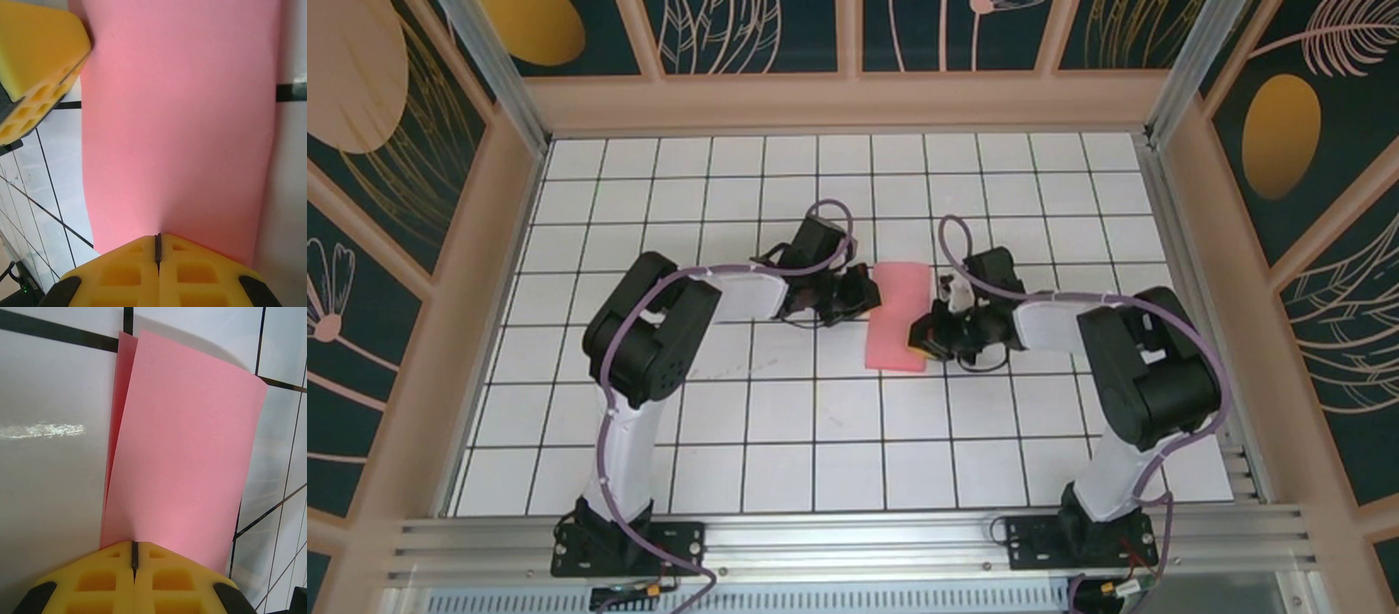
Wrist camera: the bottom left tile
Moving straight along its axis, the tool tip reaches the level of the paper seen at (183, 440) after 2.9 centimetres.
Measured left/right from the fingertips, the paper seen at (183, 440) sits 2.0 centimetres to the right.
